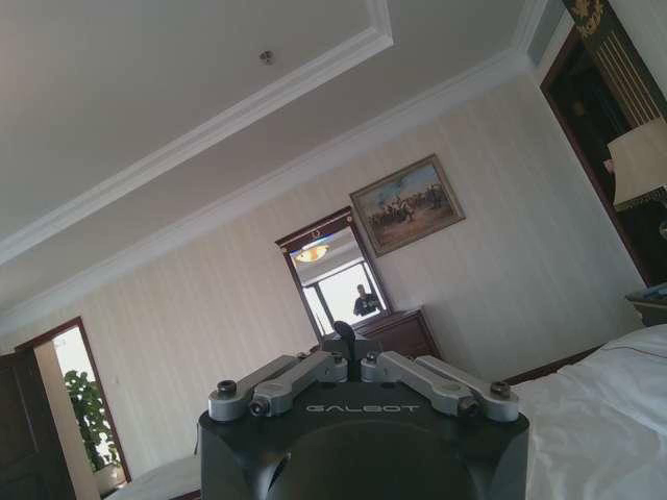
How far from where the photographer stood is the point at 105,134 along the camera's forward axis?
2.424 m

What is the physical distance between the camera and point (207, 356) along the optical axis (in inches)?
147.80

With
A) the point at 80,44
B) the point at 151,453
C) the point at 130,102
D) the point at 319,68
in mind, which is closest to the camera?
the point at 80,44

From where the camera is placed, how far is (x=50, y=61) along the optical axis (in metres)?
1.819

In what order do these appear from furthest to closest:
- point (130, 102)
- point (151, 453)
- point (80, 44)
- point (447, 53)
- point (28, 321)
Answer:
point (28, 321) > point (151, 453) > point (447, 53) > point (130, 102) > point (80, 44)

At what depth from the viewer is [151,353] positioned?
153.30 inches

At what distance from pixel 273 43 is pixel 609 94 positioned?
2.322 metres

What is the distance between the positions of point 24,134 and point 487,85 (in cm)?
319.4

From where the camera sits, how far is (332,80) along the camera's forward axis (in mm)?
2651

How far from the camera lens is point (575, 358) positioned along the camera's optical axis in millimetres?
2967

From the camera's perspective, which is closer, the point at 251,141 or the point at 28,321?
the point at 251,141

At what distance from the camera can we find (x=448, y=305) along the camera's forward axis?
10.755 feet

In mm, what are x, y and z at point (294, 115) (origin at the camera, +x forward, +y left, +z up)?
(2869, 238, 977)

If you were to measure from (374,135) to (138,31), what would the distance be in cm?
206.3

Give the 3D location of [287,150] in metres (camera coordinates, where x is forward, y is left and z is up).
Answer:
(3.338, 0.337, 0.845)

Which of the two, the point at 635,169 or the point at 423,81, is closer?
the point at 635,169

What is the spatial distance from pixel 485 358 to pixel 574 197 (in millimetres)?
1415

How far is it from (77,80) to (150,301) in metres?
2.411

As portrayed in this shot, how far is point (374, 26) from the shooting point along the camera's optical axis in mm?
2484

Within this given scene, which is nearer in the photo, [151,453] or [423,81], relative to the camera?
[423,81]

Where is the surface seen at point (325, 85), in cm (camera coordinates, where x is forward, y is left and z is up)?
(266.9, 1.7, 110.2)

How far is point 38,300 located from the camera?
166.09 inches

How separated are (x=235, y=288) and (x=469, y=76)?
2699mm
